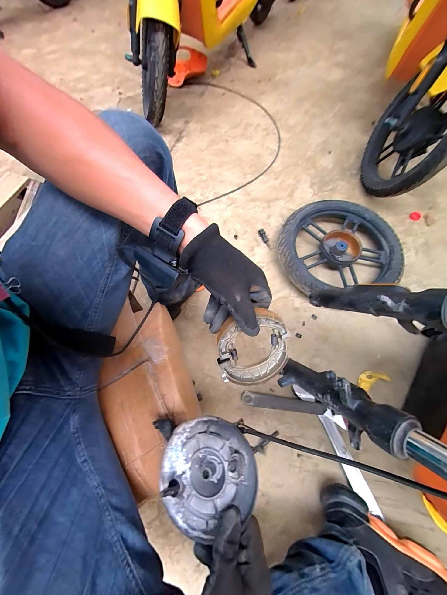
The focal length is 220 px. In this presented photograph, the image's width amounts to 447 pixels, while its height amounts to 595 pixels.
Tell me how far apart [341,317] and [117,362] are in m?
0.610

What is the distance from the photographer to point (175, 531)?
0.501m

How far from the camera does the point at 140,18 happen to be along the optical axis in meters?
0.809

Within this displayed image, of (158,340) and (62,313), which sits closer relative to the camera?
(62,313)

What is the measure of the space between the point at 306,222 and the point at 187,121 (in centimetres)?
82.0

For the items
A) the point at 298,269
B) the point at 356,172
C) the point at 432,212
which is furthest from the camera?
the point at 356,172

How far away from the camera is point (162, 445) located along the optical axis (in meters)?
0.366

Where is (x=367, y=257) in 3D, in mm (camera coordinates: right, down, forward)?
(469, -131, 716)

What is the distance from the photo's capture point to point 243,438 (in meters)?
0.292

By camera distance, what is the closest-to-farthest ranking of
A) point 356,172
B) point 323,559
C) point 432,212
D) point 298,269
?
point 323,559, point 298,269, point 432,212, point 356,172

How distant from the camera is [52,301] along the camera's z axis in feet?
1.001

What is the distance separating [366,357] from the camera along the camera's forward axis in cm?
63.8

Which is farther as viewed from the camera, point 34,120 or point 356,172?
point 356,172

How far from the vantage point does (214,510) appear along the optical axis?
268 mm

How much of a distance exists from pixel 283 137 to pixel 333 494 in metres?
1.229

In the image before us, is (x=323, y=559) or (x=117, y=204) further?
(x=323, y=559)

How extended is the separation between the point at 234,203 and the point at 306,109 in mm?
662

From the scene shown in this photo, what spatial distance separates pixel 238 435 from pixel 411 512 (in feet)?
1.762

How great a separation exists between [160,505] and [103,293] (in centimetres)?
52.1

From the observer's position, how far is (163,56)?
79.8 centimetres

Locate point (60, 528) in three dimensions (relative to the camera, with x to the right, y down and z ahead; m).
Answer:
(-0.184, 0.260, 0.248)

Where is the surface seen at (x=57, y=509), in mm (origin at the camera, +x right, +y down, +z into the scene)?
(-192, 245, 255)

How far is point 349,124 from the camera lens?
1005 millimetres
